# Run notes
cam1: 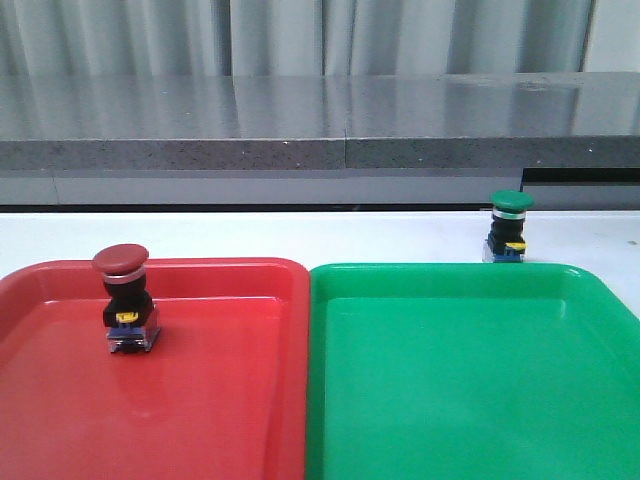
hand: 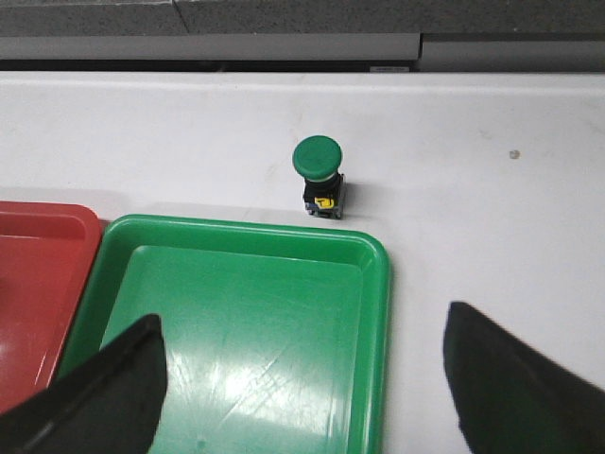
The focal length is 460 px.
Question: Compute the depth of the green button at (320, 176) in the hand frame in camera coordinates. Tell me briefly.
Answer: 346 mm from the camera.

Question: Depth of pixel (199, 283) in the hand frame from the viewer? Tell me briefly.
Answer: Approximately 402 mm.

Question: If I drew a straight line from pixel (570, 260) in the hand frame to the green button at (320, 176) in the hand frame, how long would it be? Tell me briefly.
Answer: roughly 206 mm

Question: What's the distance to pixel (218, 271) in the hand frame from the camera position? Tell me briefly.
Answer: 404 mm, roughly.

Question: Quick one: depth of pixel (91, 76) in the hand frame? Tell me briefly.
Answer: Roughly 541 mm.

